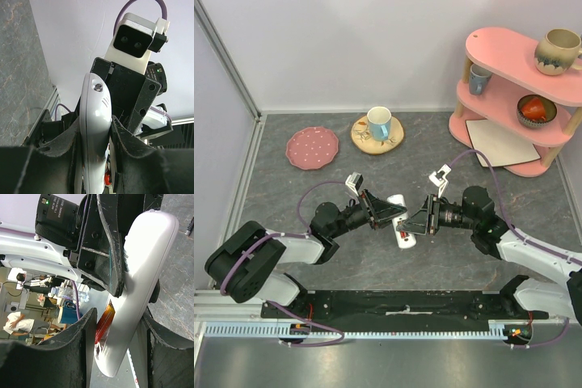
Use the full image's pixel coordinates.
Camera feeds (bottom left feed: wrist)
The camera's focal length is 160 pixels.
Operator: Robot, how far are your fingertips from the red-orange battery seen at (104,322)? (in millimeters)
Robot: 21 millimeters.
